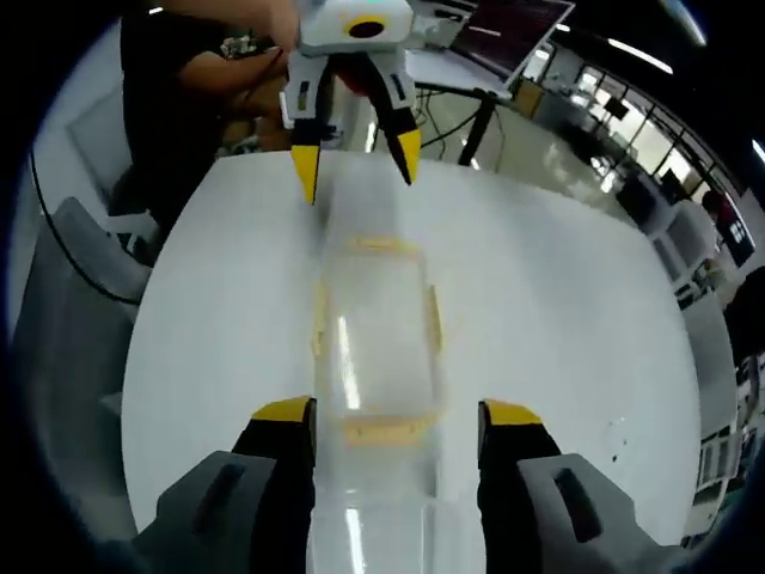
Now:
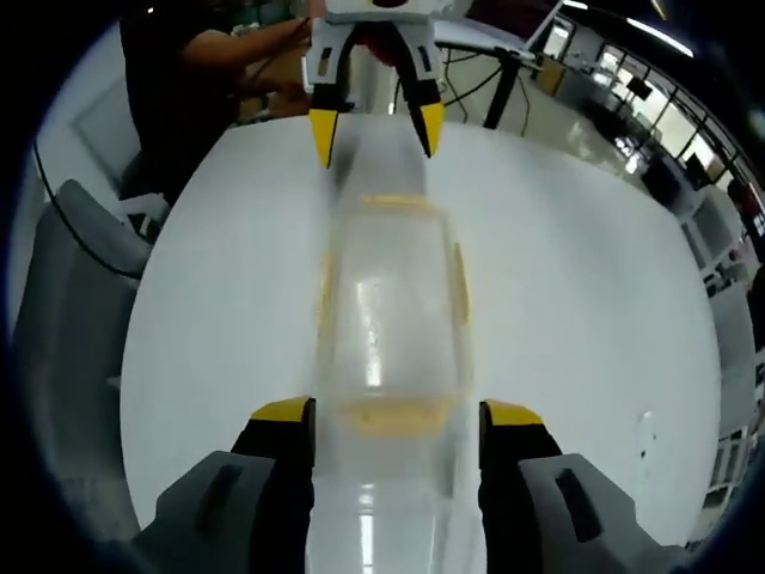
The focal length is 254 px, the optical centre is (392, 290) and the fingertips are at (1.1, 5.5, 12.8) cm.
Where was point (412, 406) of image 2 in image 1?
[395, 422]
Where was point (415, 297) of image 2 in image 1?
[395, 330]
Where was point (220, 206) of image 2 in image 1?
[215, 239]
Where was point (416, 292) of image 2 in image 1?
[396, 326]
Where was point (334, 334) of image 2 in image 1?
[328, 363]
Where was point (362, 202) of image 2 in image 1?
[348, 245]
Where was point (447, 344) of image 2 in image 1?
[424, 369]
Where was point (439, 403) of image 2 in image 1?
[418, 419]
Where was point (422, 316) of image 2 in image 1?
[402, 346]
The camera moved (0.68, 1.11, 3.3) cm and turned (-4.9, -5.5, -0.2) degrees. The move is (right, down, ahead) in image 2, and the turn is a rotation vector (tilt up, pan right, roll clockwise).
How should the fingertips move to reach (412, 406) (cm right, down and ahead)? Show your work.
Match in image 1: (395, 422)
Lens distortion: too large to triangulate
Depth by eye ≈ 16.0 cm
Right of the camera ≈ 1.3 cm
Down from the camera ≈ 7.9 cm
From the fingertips = (right, down, depth) - fingertips = (1.3, 7.9, 16.0) - (1.1, 5.5, 12.8) = (0.2, 2.4, 3.2) cm
Would closing now pinch that exact spot? no
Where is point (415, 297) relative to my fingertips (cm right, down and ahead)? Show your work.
Match in image 1: (395, 330)
Lens distortion: small
Without the rotation = (395, 330) rotated by (4.9, 5.5, 0.2) degrees = (419, 308)
Shift in y = 308 - 297 = 11 px
Pixels from centre = 308 - 290 = 18 px
Depth = (focal length * move down - pixels from centre * move ahead) / shift = (254 * 1.11 - 18 * 3.3) / 11 = (281.94 - 59.4) / 11 = 222.54 / 11 = 20.2 cm
Right of the camera = (x - centre x) * depth / focal length = (415 - 392) * 20.2 / 254 = 1.8 cm
Down from the camera = (y - centre y) * depth / focal length = (297 - 290) * 20.2 / 254 = 0.6 cm
From the fingertips = (right, down, depth) - fingertips = (1.8, 0.6, 20.2) - (1.1, 5.5, 12.8) = (0.7, -4.9, 7.4) cm
Would closing now pinch that exact spot? no
